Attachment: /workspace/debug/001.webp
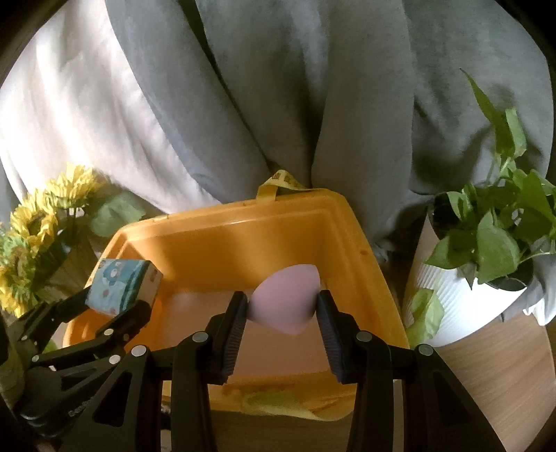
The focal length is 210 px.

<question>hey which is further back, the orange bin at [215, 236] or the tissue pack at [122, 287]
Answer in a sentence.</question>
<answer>It would be the orange bin.</answer>
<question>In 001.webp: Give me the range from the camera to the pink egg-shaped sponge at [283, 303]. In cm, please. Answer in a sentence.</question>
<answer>It's about 11.2 cm away.</answer>
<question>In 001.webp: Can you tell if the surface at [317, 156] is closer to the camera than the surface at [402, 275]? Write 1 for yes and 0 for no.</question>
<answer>1</answer>
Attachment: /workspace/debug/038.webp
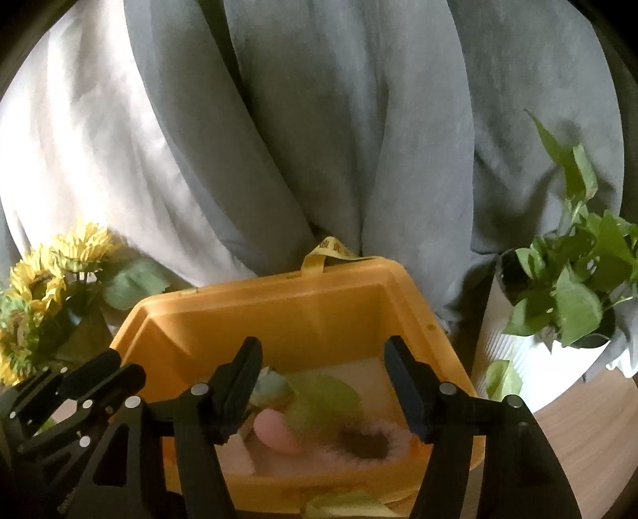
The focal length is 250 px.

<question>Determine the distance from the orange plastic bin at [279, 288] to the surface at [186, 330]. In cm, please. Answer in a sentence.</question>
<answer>My estimate is 12.3 cm.</answer>
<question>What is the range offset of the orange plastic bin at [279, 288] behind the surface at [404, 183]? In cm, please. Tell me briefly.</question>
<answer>About 5.1 cm further away.</answer>
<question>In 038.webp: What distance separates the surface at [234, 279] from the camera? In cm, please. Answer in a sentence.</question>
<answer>Its depth is about 32.3 cm.</answer>
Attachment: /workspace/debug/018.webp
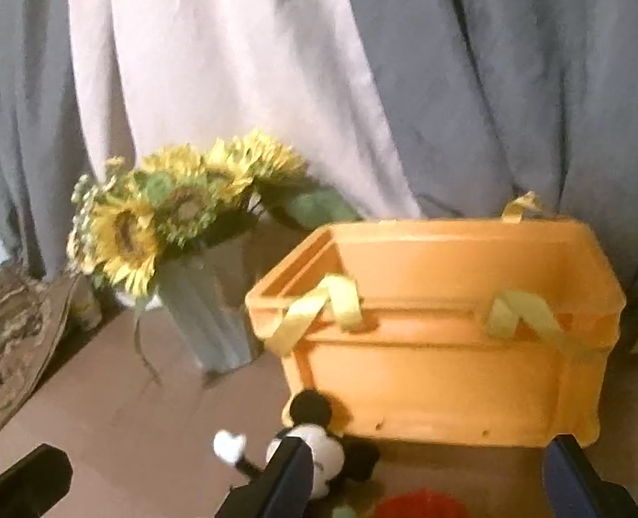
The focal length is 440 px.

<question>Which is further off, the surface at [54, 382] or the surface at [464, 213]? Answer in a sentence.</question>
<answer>The surface at [54, 382] sits farther back.</answer>
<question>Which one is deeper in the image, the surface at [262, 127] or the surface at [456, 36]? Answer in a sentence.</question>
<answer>The surface at [262, 127], it's more distant.</answer>
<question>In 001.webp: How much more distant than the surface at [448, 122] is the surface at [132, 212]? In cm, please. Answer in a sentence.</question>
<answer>It's 7.6 cm deeper.</answer>
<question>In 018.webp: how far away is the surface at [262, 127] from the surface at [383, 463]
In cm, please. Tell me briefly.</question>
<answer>Somewhere around 42.0 cm.</answer>
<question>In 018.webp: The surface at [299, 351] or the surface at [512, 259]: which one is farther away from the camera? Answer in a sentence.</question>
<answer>The surface at [512, 259] lies farther out.</answer>
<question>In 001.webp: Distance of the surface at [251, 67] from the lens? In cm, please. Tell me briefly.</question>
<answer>15.0 cm or so.</answer>
